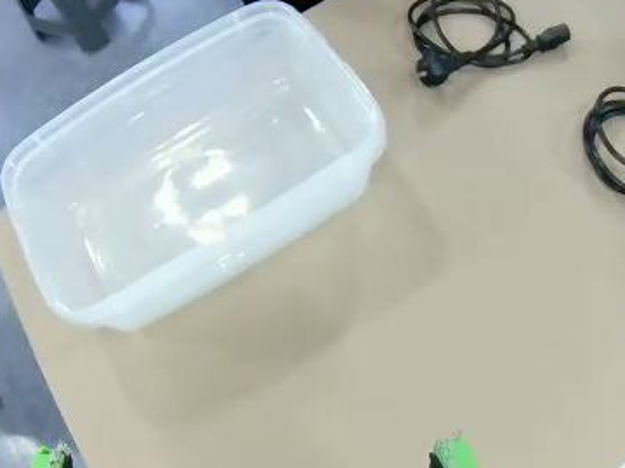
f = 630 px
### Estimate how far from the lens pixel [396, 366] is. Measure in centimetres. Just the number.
56

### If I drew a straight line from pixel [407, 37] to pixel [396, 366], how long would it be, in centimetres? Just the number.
38

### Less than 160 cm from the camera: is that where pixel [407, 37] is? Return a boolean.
True

